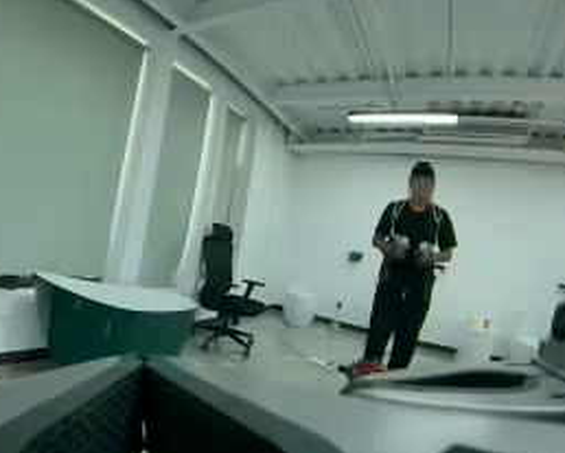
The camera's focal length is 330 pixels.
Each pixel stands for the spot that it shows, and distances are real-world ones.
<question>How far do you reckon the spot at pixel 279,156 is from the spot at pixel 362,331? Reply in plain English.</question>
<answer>The estimated distance from the spot at pixel 362,331 to the spot at pixel 279,156 is 274cm.</answer>
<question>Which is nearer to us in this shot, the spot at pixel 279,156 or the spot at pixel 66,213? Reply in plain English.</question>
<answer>Between the spot at pixel 279,156 and the spot at pixel 66,213, the one closer to the camera is the spot at pixel 66,213.</answer>
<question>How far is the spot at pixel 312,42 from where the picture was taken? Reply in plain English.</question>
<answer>Relative to the camera, the spot at pixel 312,42 sits at a depth of 299cm.</answer>
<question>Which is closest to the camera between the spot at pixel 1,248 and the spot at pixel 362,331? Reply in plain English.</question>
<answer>Comparing the spot at pixel 1,248 with the spot at pixel 362,331, the nearer to the camera is the spot at pixel 1,248.</answer>
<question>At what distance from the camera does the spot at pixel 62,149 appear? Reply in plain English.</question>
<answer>By my estimate, the spot at pixel 62,149 is 183cm from the camera.</answer>
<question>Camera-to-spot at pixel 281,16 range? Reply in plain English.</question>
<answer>Along the camera's viewing axis, the spot at pixel 281,16 is 257cm out.</answer>
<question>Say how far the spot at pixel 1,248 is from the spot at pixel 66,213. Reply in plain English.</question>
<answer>The actual distance between the spot at pixel 1,248 and the spot at pixel 66,213 is close to 54cm.</answer>
